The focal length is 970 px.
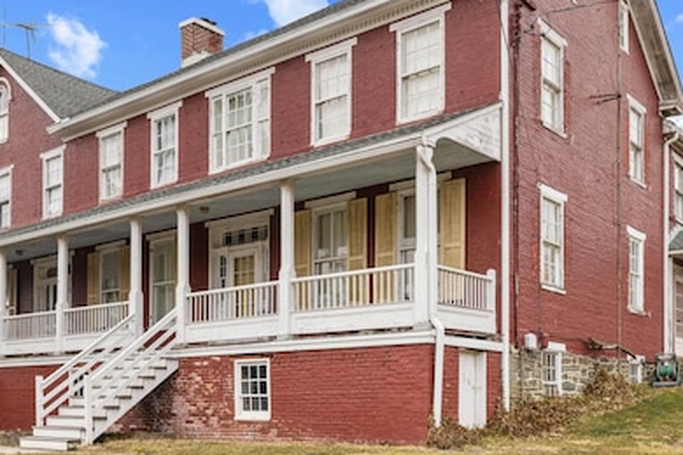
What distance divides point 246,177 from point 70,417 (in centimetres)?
492

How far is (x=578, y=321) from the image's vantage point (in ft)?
60.1

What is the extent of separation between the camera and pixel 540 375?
54.3 feet

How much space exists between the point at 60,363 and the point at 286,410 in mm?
6629

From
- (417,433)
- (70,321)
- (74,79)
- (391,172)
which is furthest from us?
(74,79)

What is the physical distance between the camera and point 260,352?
51.9 feet

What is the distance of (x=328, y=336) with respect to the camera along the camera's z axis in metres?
14.9

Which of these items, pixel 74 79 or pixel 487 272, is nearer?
pixel 487 272

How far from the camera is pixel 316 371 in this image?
49.1ft

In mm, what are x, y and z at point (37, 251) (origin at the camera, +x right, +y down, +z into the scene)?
(-7458, 580, 23604)

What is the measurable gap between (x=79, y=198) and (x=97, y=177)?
0.84 meters

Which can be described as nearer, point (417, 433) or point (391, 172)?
point (417, 433)

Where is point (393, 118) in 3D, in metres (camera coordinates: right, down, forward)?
(0.90, -1.92, 17.19)

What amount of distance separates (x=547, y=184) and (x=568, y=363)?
3.24 metres

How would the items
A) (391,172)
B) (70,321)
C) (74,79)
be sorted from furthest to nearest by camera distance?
(74,79) > (70,321) > (391,172)

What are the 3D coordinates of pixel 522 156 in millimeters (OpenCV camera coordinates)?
(3036, -1189, 16528)

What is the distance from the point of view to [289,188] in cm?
1578

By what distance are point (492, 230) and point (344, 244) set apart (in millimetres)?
3052

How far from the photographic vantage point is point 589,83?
19731mm

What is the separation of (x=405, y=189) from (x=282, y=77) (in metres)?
3.97

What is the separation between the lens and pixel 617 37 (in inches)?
832

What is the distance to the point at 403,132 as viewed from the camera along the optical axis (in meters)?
15.7
